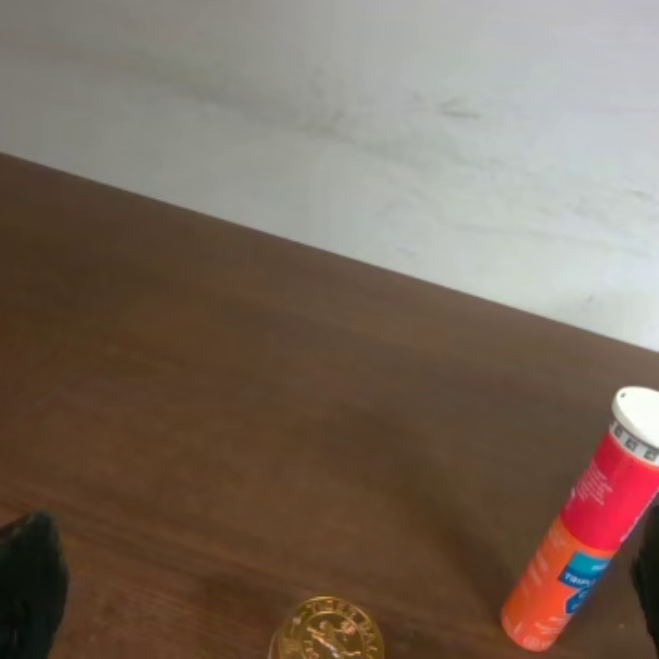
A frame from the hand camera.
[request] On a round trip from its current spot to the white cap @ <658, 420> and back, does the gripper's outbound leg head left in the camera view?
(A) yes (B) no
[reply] B
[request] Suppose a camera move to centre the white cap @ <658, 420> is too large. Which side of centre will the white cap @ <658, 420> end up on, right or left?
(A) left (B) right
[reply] A
